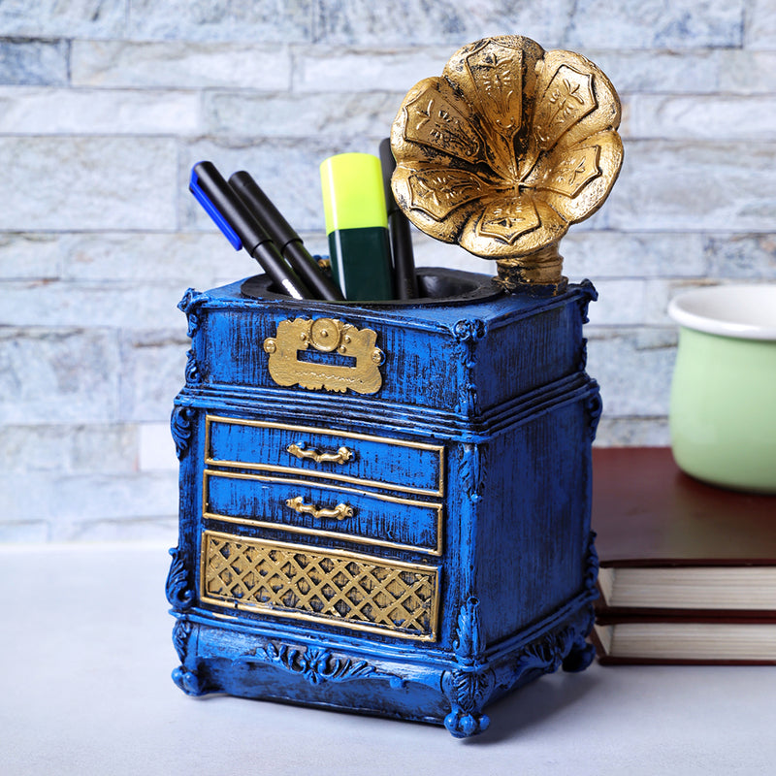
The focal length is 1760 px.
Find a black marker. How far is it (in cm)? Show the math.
Location: (398, 231)
Endpoints: (384, 140), (409, 297)
Span in the image = √((409 − 384)² + (297 − 140)²) = 159 px
Physical span ≈ 6.1 cm
Depth = focal length × physical span ÷ span in the image = 1760 × 6.1 ÷ 159 = 67.5 cm
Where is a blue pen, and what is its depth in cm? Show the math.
Location: (242, 228)
Endpoints: (193, 167), (302, 298)
Span in the image = √((302 − 193)² + (298 − 167)²) = 170 px
Physical span ≈ 6.4 cm
Depth = focal length × physical span ÷ span in the image = 1760 × 6.4 ÷ 170 = 66.3 cm
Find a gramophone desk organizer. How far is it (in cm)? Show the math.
Location: (409, 430)
Endpoints: (307, 701), (550, 51)
Span in the image = √((550 − 307)² + (701 − 51)²) = 694 px
Physical span ≈ 24.9 cm
Depth = focal length × physical span ÷ span in the image = 1760 × 24.9 ÷ 694 = 63.1 cm
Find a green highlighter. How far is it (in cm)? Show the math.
Location: (358, 225)
Endpoints: (346, 153), (368, 299)
Span in the image = √((368 − 346)² + (299 − 153)²) = 148 px
Physical span ≈ 5.5 cm
Depth = focal length × physical span ÷ span in the image = 1760 × 5.5 ÷ 148 = 65.4 cm
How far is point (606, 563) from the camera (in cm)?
67.4
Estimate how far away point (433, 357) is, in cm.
60.6
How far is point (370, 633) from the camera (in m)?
0.630
